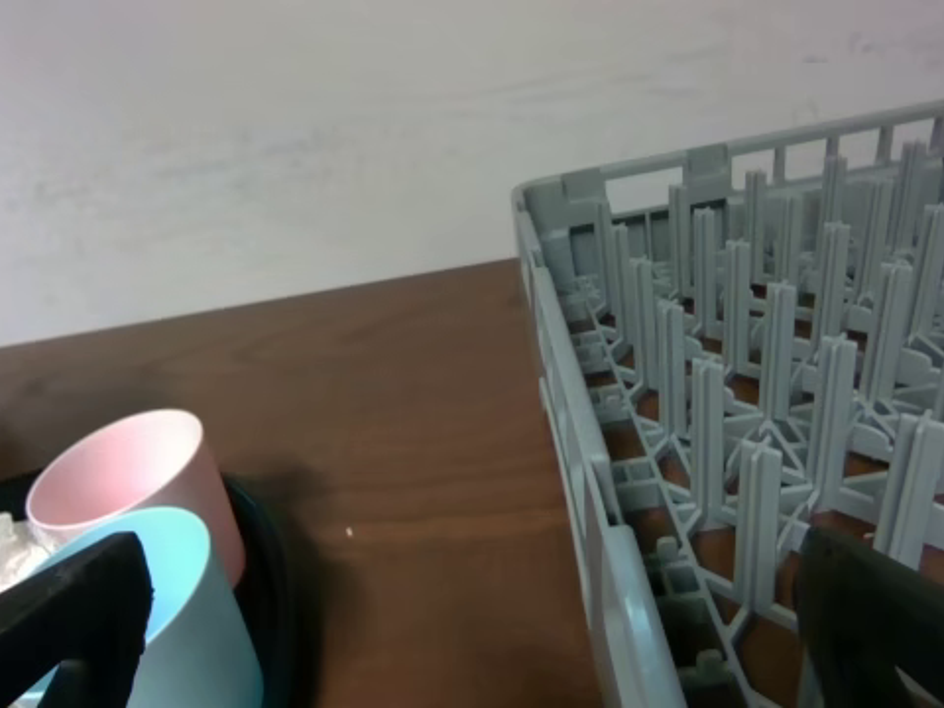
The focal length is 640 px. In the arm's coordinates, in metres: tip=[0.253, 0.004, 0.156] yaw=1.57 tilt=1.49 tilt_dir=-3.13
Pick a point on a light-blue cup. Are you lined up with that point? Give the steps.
Light-blue cup: pixel (197, 671)
Going straight down, the gripper lands: below the image
Gap right in the image: about -0.114 m
Gap up in the image: about 0.065 m
Image right, in the arm's axes = (cos(yaw), sin(yaw)) = (cos(1.57), sin(1.57)) = (0.001, 1.000)
Image up, in the arm's axes = (-sin(yaw), cos(yaw)) = (-1.000, 0.001)
Move = gap right * image right + gap up * image up = -0.114 * (0.001, 1.000) + 0.065 * (-1.000, 0.001) = (-0.065, -0.114) m
Target = tip + move = (0.253, 0.004) + (-0.065, -0.114) = (0.188, -0.110) m
Distance to move = sqrt((-0.065)^2 + (-0.114)^2) = 0.131 m
Lined up (within 0.02 m)? 0.131 >= 0.02, so no
